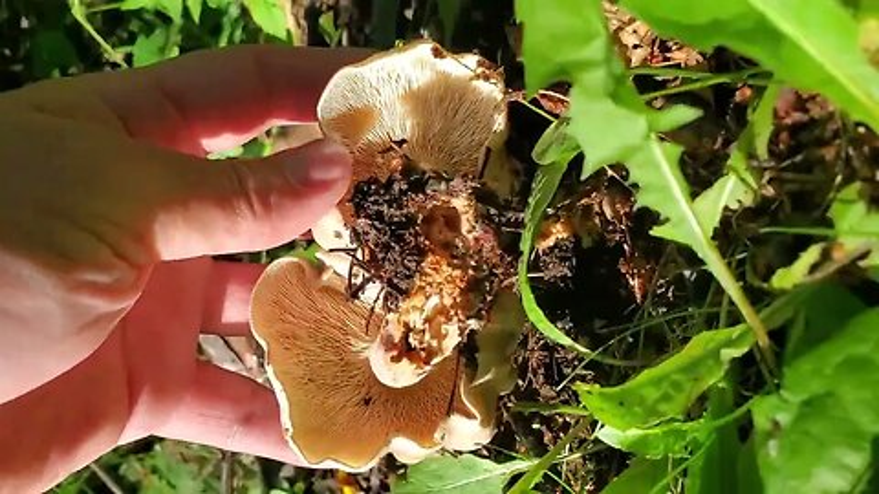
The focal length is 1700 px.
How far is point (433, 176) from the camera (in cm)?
47.2
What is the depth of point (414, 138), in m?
0.480
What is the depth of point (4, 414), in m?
0.517
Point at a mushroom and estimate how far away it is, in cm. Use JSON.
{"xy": [398, 269], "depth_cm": 47.5}
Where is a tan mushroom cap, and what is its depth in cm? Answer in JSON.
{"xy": [348, 381], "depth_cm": 51.4}
